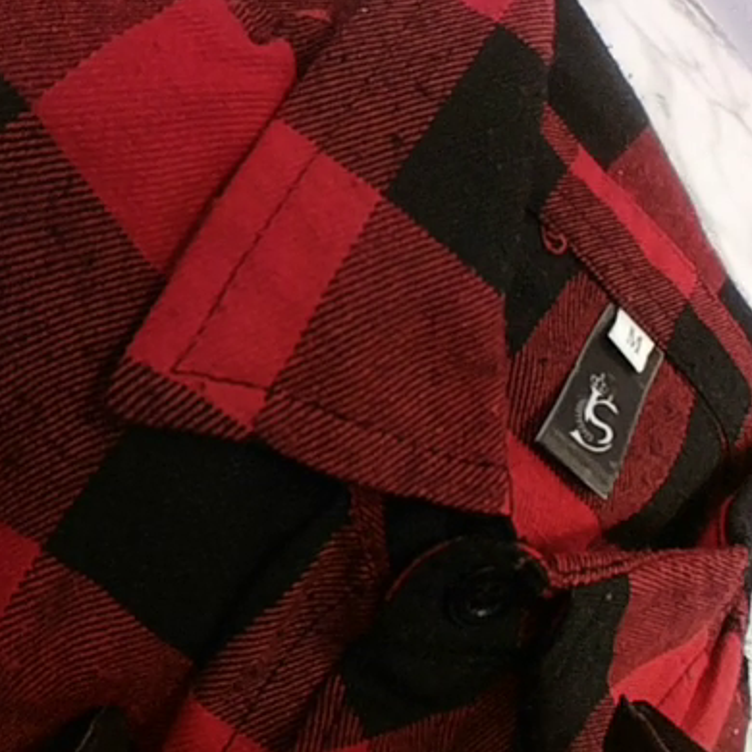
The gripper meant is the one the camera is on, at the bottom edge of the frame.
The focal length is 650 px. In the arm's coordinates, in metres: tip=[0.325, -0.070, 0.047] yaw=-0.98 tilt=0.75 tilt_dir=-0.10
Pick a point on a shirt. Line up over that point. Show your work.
Shirt: pixel (182, 270)
Where the gripper would land: (369, 748)
Error right in the image ≈ -0.032 m
Error up in the image ≈ 0.067 m
Image right, in the arm's axes = (cos(yaw), sin(yaw)) = (cos(-0.98), sin(-0.98)) = (0.557, -0.830)
Image up, in the arm's axes = (-sin(yaw), cos(yaw)) = (0.830, 0.557)
Move = error right × image right + error up × image up = -0.032 × (0.557, -0.830) + 0.067 × (0.830, 0.557) = (0.038, 0.064) m
Goal = tip + move = (0.325, -0.070) + (0.038, 0.064) = (0.363, -0.006) m
Length of the move = √(0.038² + 0.064²) = 0.074 m
Lined up before moving (within 0.02 m)? 0.074 ≥ 0.02, so no
